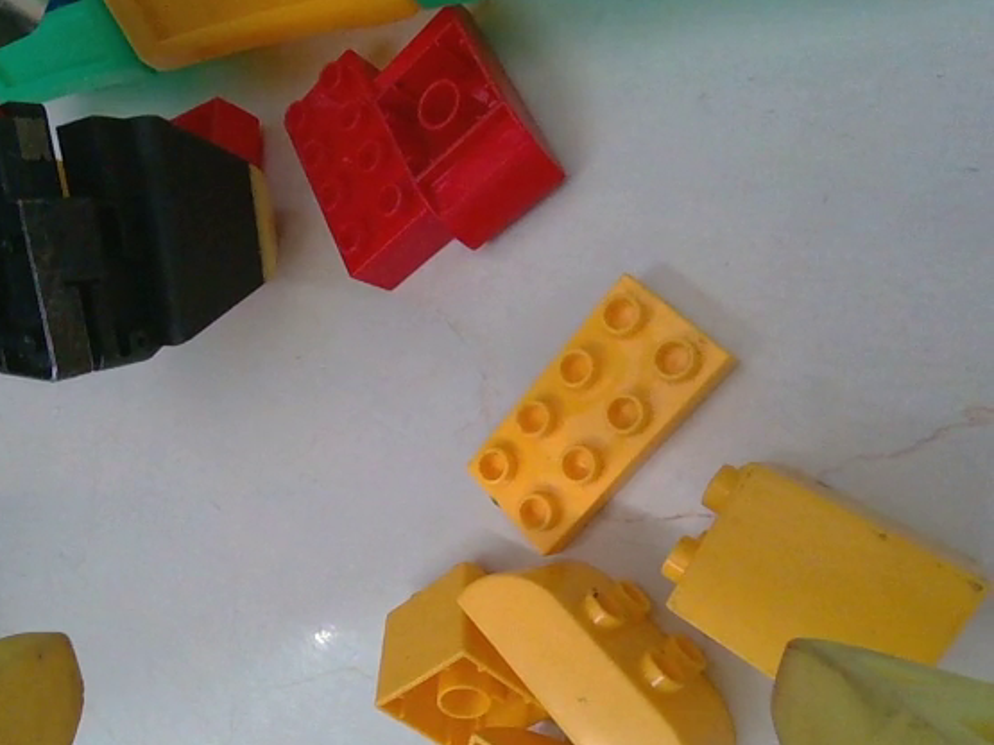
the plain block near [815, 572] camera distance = 12 cm.
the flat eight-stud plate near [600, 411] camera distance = 16 cm.
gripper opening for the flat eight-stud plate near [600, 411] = 3 cm.
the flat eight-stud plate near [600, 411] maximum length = 6 cm.
